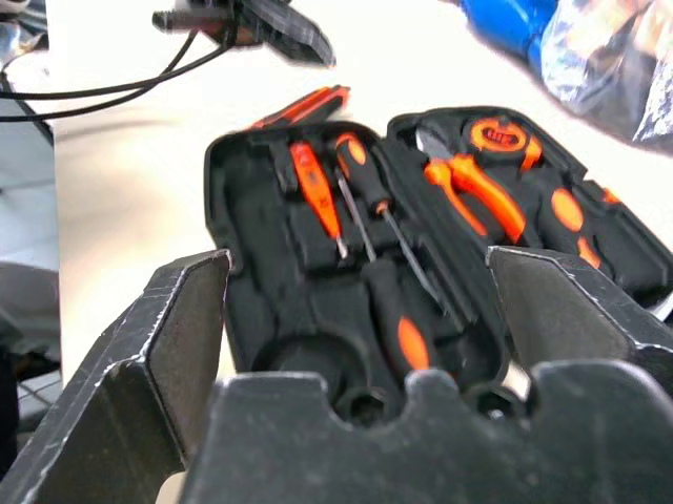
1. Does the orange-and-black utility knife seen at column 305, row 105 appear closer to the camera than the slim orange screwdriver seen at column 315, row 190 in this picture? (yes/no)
No
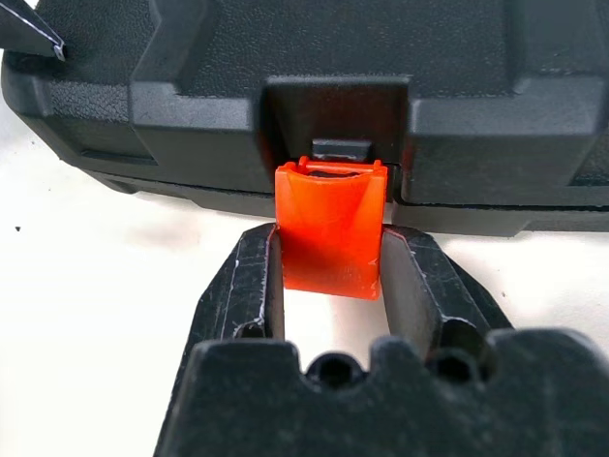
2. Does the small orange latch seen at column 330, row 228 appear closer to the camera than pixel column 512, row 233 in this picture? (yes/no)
Yes
